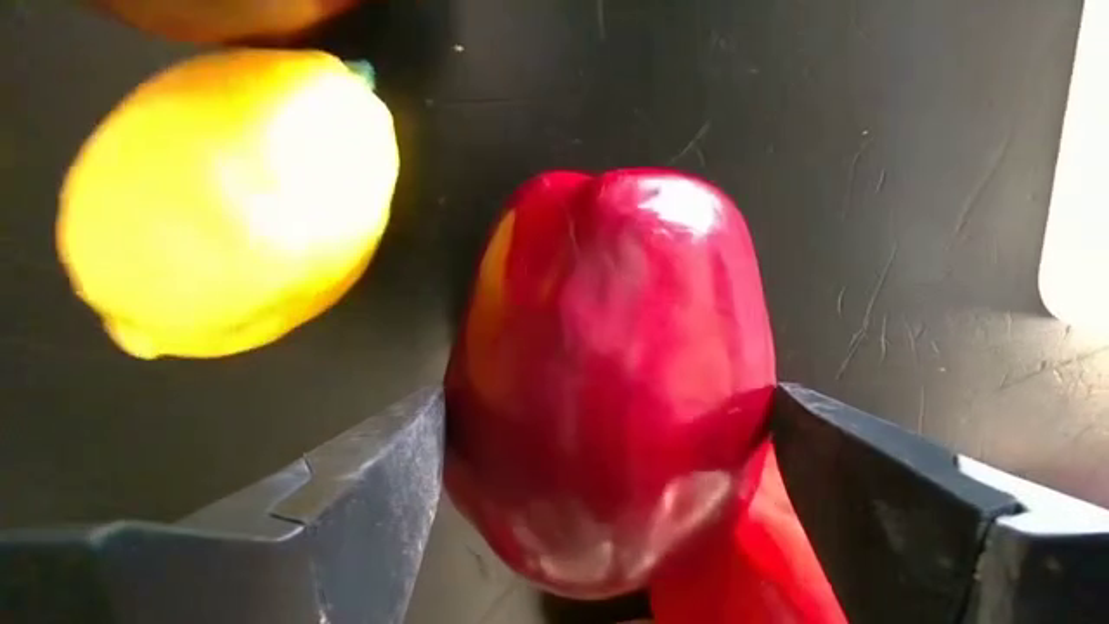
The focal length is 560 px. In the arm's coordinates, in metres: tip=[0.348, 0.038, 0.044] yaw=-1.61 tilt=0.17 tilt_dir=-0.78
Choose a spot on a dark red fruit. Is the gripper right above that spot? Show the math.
Dark red fruit: pixel (605, 382)
Where the gripper would land: (620, 409)
Gap right in the image: about -0.004 m
Gap up in the image: about 0.009 m
Image right, in the arm's axes = (cos(yaw), sin(yaw)) = (cos(-1.61), sin(-1.61)) = (-0.039, -0.999)
Image up, in the arm's axes = (-sin(yaw), cos(yaw)) = (0.999, -0.039)
Move = gap right * image right + gap up * image up = -0.004 * (-0.039, -0.999) + 0.009 * (0.999, -0.039) = (0.009, 0.004) m
Goal = tip + move = (0.348, 0.038) + (0.009, 0.004) = (0.357, 0.042) m
Length of the move = sqrt(0.009^2 + 0.004^2) = 0.010 m
Lined up (within 0.02 m)? 0.010 < 0.02, so yes
